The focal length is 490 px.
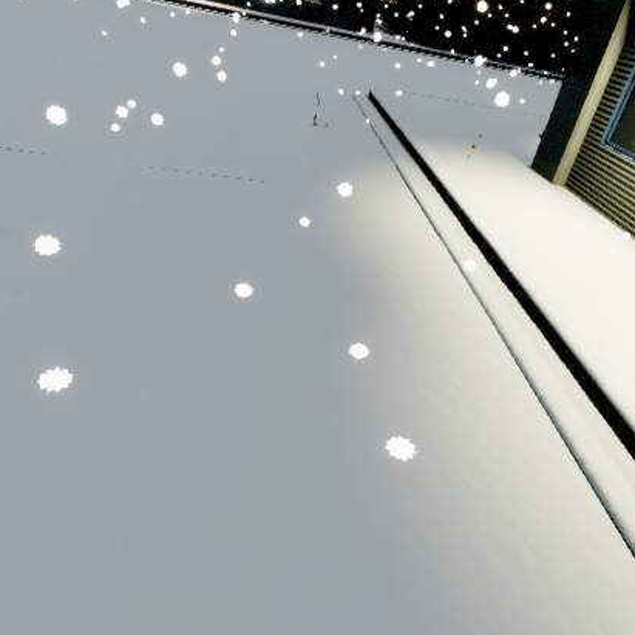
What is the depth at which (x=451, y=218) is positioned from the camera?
6.79m

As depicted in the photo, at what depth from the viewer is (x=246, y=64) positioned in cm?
1495

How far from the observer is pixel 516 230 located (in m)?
6.24

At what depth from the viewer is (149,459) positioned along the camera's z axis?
2.97 meters

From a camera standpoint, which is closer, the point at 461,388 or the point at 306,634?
the point at 306,634

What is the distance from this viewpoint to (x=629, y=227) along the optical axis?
6762 mm

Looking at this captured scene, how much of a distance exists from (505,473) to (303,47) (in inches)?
844

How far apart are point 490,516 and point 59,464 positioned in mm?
2504

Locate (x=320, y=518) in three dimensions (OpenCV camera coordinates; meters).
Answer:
(0.03, 1.13, 2.77)

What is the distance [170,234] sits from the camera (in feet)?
17.6

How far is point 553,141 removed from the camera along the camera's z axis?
27.7ft

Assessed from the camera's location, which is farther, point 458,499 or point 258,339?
point 258,339

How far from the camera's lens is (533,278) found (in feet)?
16.6

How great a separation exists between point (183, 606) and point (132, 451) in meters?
0.99

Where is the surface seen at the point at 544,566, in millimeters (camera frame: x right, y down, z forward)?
(1288, 1406, 2652)

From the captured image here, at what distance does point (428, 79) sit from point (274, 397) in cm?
1912

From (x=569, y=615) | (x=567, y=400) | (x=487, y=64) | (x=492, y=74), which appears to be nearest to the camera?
(x=569, y=615)

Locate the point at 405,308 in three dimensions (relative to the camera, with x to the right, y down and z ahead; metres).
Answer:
(0.88, -0.09, 4.77)

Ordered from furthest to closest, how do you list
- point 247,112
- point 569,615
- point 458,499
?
point 247,112, point 458,499, point 569,615

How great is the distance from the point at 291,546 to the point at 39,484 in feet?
4.54

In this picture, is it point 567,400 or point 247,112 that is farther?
point 247,112

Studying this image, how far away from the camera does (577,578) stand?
2.61 m

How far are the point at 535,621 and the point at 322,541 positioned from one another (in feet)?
3.81
